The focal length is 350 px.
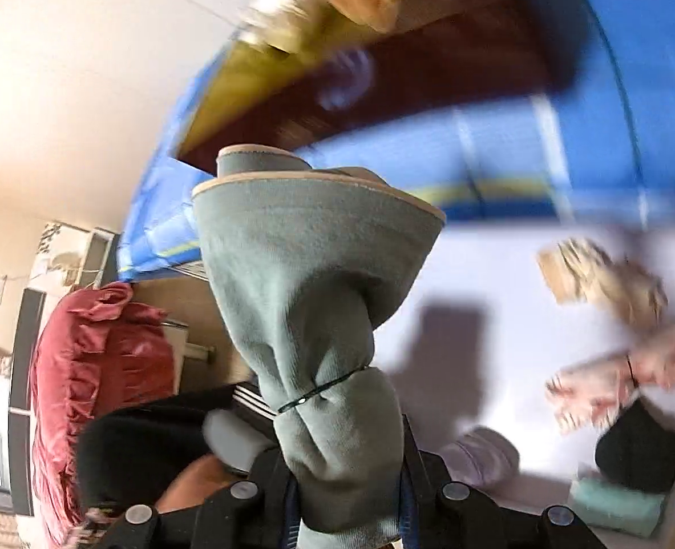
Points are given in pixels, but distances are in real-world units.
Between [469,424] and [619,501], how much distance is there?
196mm

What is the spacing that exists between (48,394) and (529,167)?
1.124m

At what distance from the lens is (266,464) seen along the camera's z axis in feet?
0.288

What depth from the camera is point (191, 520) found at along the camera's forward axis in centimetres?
6.5

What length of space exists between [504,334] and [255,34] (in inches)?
15.78

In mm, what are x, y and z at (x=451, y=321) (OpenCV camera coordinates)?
(139, 55, 410)

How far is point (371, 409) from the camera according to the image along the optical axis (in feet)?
0.285

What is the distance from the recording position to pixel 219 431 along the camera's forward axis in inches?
10.47

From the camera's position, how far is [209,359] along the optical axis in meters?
1.209

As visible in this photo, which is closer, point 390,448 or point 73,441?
point 390,448

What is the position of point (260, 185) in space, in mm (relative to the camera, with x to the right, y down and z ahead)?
(-18, -21, 79)

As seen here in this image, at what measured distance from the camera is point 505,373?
342 mm

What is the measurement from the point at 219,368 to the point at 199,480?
0.959m

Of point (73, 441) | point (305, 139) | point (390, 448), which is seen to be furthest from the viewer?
point (73, 441)

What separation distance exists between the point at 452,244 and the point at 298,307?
1.323 ft

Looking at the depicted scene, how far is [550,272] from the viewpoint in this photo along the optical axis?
1.072ft

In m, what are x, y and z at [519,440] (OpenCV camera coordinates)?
(0.193, 0.168, 0.304)

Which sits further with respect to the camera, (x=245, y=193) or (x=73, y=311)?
(x=73, y=311)

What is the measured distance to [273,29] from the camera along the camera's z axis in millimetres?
260

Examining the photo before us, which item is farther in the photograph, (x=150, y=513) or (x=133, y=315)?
(x=133, y=315)

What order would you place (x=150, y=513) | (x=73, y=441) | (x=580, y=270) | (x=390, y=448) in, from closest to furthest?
(x=150, y=513)
(x=390, y=448)
(x=580, y=270)
(x=73, y=441)

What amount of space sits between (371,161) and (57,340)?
0.996 meters

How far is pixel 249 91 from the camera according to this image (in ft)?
0.971
